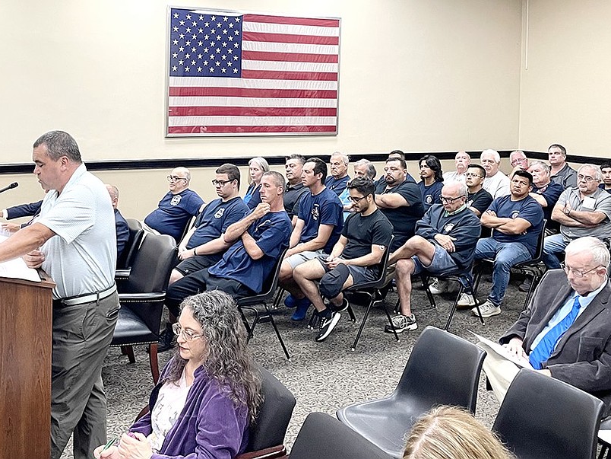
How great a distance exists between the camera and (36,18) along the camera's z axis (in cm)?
747

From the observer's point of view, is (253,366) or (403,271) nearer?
(253,366)

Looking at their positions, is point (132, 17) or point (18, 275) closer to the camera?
point (18, 275)

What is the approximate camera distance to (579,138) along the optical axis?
9.66 meters

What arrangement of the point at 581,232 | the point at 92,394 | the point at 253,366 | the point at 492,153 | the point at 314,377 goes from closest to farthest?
the point at 253,366
the point at 92,394
the point at 314,377
the point at 581,232
the point at 492,153

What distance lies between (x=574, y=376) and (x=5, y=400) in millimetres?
2231

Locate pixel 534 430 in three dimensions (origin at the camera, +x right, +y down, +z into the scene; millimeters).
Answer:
(788, 691, 2866)

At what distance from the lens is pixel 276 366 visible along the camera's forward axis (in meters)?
5.12

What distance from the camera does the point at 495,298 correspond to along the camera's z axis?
6542 mm

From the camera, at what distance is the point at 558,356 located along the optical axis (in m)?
3.58

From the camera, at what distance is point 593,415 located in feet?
8.88

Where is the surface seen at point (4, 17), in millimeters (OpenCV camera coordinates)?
(-2735, -1927, 7327)

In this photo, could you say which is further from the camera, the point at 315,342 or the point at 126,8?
the point at 126,8

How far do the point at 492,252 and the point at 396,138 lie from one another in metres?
3.26

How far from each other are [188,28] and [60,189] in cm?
524

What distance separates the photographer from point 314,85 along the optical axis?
9047 millimetres

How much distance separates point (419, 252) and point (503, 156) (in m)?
4.90

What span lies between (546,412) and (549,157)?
653cm

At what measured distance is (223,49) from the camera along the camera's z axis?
843 cm

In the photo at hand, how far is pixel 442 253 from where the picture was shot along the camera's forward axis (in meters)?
6.19

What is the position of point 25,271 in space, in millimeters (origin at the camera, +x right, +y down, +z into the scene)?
(-1100, 164, 3174)

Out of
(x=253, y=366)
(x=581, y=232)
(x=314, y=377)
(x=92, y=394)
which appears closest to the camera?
(x=253, y=366)

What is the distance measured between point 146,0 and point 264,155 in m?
2.03
